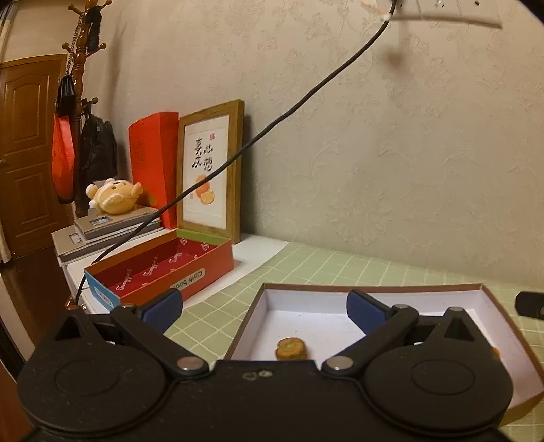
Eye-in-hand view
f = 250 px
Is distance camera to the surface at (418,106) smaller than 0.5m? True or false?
True.
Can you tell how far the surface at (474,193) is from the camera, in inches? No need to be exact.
~13in.
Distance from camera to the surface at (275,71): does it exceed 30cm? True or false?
True.
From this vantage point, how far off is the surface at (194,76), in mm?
~651mm.
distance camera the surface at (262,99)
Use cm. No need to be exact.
~54cm.
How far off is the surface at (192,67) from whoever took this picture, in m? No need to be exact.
~0.65m.
